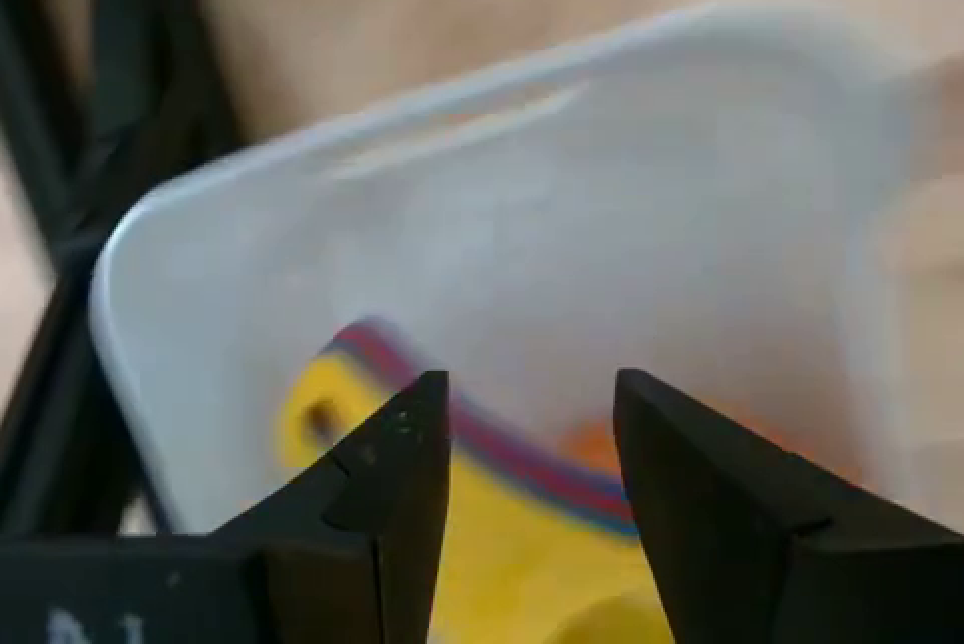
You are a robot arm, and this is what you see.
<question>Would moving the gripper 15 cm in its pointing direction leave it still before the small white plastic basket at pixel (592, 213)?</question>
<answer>Nope.</answer>
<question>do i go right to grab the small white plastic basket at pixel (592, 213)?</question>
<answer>Yep.</answer>
